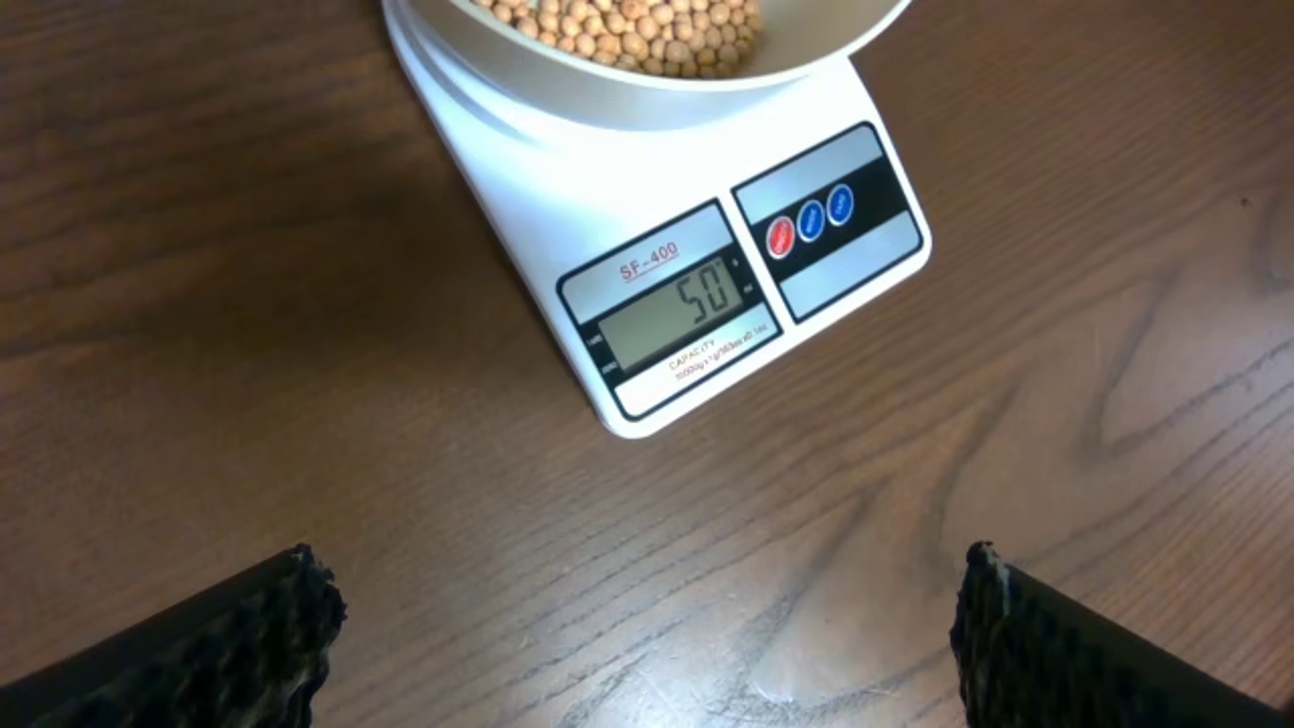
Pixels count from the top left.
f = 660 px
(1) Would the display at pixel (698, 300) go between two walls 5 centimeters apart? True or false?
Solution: True
